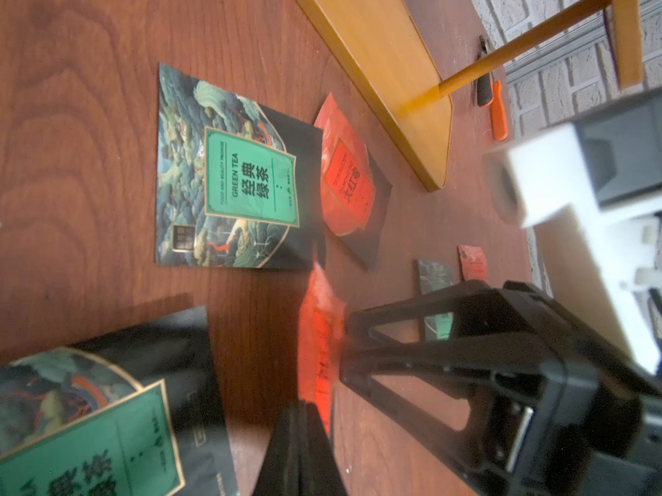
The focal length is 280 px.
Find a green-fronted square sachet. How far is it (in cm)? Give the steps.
Location: (252, 190)
Opposite edges: (246, 218), (257, 142)
Apparent size = √((257 − 246)² + (218 − 142)²) = 77 px
Physical size ≈ 3.8 cm
Depth = focal length × physical size ÷ apparent size = 280 × 3.8 ÷ 77 = 13.8 cm
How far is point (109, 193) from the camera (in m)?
0.100
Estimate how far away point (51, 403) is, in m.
0.082
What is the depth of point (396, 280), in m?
0.222
